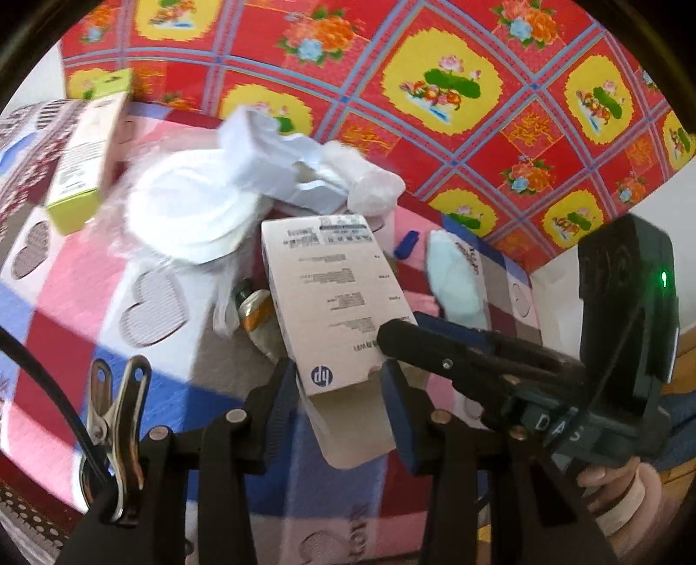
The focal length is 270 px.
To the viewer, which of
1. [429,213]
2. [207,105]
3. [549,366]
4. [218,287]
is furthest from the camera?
[429,213]

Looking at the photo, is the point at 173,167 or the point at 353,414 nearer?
the point at 353,414

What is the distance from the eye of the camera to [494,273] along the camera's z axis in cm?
33.6

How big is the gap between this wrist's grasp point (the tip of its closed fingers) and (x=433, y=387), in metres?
0.127

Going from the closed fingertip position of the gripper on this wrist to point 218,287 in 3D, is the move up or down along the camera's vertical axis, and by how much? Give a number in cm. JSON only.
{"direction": "up", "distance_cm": 4.2}

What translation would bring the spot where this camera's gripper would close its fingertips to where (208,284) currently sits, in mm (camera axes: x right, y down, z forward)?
(-89, -45, 41)

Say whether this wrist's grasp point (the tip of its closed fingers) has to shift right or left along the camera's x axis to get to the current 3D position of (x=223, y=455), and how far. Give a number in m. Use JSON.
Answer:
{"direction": "left", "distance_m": 0.029}

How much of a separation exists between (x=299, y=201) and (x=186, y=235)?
0.304 feet

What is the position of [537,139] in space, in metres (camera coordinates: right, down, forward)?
(0.229, -0.182, 0.200)

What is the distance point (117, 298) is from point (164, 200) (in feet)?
0.253

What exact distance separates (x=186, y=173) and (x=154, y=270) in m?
0.075

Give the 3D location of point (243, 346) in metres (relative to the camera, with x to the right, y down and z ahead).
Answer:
(-0.061, 0.032, 0.167)

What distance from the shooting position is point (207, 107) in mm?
228

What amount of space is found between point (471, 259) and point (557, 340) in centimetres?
28.7

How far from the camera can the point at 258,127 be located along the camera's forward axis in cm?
18.2

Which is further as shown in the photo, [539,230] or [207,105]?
[539,230]

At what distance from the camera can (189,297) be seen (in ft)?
0.533

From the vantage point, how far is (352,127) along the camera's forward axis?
0.249m

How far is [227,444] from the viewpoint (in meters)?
0.061

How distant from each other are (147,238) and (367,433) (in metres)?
0.181

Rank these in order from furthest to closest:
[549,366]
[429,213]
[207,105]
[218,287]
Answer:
[429,213] → [207,105] → [218,287] → [549,366]

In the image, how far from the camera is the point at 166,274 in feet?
0.527

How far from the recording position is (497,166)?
0.253 m

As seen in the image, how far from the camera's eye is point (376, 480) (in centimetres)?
16.5

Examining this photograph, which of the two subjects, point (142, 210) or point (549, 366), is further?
point (142, 210)

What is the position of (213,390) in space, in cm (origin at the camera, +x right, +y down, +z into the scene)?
(-7.7, 5.7, 14.8)

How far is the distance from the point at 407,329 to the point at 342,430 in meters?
0.056
